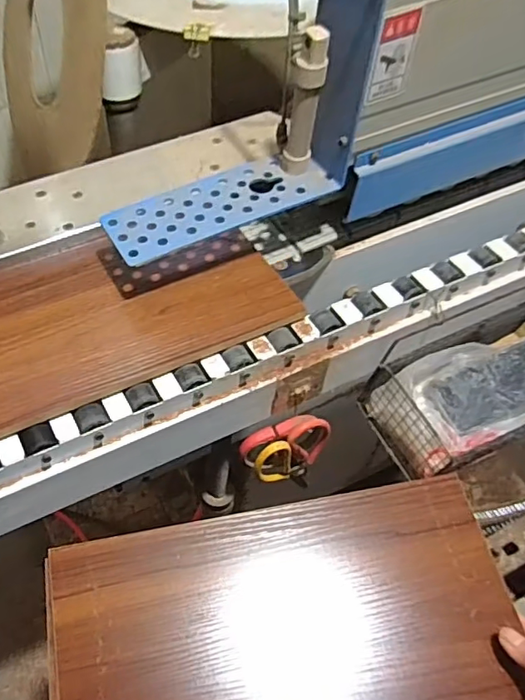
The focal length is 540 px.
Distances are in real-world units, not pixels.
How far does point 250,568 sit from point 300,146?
40.3cm

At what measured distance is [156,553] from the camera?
444 mm

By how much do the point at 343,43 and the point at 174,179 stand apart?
0.695ft

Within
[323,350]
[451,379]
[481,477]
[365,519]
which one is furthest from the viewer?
[481,477]

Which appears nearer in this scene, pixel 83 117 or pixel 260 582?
pixel 260 582

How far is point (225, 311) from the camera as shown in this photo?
53.8 cm

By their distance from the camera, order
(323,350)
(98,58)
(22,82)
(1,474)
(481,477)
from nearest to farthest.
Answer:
(1,474)
(323,350)
(98,58)
(22,82)
(481,477)

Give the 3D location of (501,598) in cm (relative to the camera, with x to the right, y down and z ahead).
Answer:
(20.1, 21.4, 45.3)

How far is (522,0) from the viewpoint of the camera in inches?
27.53

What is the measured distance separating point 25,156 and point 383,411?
1.082 metres

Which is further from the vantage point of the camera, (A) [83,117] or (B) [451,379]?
(A) [83,117]

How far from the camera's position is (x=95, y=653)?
0.389m

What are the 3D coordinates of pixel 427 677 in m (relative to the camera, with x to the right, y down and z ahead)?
(0.134, 0.268, 0.414)

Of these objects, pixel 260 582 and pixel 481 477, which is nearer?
pixel 260 582

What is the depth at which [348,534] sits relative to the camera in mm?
474

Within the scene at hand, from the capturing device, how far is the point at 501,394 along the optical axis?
69.7 centimetres

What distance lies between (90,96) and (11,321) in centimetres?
63.6

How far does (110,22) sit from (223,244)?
58.8cm

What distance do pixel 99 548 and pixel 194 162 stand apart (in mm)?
444

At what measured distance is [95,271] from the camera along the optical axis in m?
0.559

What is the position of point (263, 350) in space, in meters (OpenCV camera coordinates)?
(-0.002, 0.006, 0.524)

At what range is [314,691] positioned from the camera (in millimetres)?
402

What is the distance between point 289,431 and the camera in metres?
0.603
